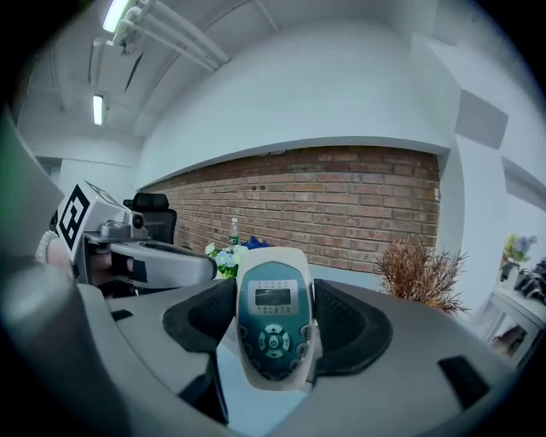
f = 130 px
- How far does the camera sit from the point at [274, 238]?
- 823 millimeters
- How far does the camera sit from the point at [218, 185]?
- 1059 millimeters
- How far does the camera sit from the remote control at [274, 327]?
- 70 millimeters
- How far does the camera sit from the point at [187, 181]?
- 1322 millimeters
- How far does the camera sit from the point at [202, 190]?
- 1173 millimeters
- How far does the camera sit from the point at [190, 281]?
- 99 millimeters
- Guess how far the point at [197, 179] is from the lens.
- 1218 millimeters
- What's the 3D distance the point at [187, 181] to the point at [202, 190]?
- 382 millimeters
